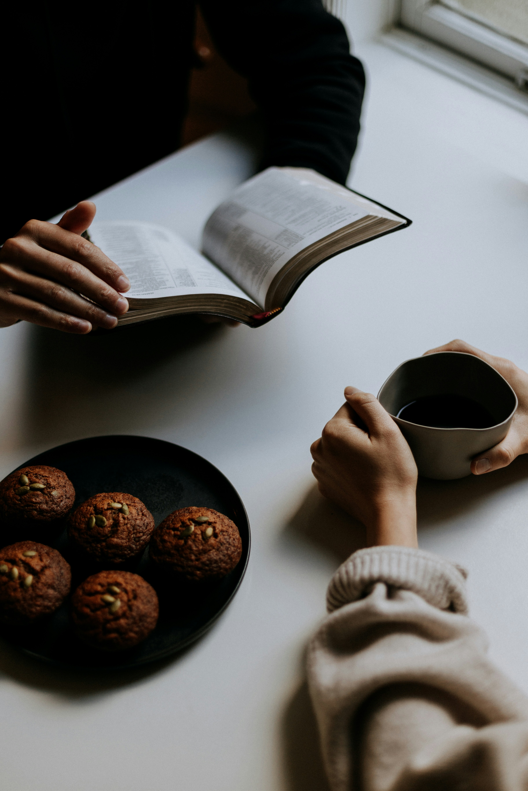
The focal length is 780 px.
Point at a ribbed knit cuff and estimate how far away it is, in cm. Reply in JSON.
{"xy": [399, 575], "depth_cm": 52.8}
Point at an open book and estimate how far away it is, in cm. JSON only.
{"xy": [244, 248], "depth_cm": 78.4}
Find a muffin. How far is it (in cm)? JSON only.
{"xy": [196, 544], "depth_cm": 56.9}
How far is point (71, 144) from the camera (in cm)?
104.5
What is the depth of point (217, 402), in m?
0.725
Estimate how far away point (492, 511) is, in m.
0.625
